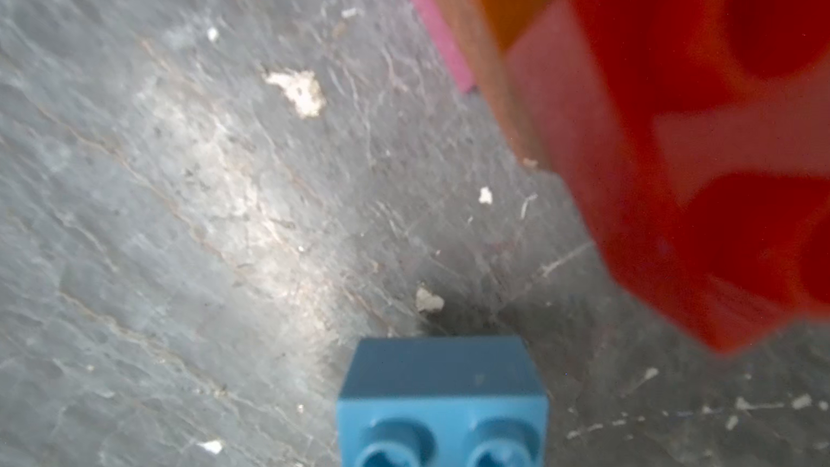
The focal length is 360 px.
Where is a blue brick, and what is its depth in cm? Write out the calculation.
Pixel: (441, 414)
Edges: (341, 463), (543, 459)
Span in pixels = √((543 − 341)² + (463 − 459)²) = 202 px
Actual span ≈ 3.3 cm
Distance = focal length × actual span ÷ span in pixels = 360 × 3.3 ÷ 202 = 5.9 cm
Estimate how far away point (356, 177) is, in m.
0.082
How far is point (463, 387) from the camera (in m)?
0.060
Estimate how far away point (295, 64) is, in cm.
7.5
